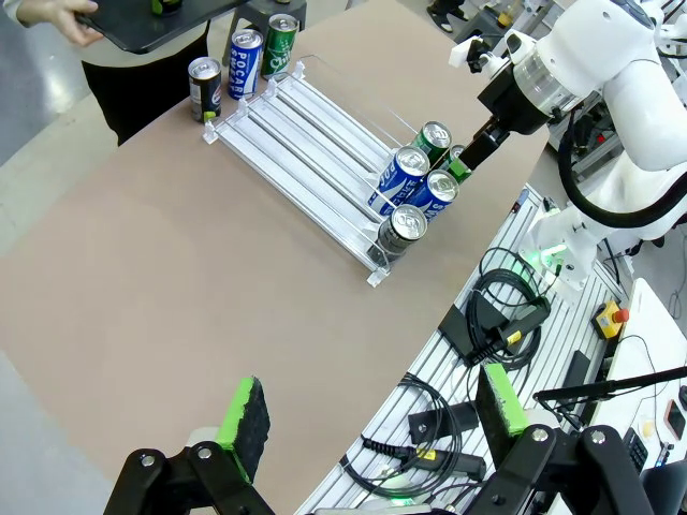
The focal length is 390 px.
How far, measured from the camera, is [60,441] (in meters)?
1.05

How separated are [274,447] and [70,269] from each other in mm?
398

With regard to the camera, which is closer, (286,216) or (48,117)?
(286,216)

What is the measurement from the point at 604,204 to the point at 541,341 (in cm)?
35.7

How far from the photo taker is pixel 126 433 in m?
0.44

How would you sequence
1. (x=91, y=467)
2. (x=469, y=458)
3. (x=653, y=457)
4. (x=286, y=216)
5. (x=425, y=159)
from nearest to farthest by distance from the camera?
1. (x=425, y=159)
2. (x=286, y=216)
3. (x=469, y=458)
4. (x=653, y=457)
5. (x=91, y=467)

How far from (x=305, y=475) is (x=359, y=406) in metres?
0.13

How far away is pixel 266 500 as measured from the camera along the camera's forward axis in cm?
46.6

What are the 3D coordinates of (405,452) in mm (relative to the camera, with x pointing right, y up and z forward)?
(116, -354, 660)

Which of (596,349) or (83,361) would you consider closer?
(83,361)

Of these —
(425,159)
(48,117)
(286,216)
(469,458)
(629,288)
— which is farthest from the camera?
(629,288)

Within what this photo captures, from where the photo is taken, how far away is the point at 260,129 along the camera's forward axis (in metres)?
0.64

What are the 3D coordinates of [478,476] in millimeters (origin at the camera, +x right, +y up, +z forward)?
(269, -429, 662)

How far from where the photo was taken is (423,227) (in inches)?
20.47

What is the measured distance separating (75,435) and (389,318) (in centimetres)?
50.8

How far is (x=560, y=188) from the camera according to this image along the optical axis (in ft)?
7.14

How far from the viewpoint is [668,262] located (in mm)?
2361

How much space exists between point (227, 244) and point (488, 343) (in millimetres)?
567

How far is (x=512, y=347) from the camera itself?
0.79 m

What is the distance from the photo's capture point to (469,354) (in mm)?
769

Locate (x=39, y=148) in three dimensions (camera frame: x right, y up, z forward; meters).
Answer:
(-1.403, 0.524, 1.349)

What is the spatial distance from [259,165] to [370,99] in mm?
287

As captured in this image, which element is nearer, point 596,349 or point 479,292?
point 479,292
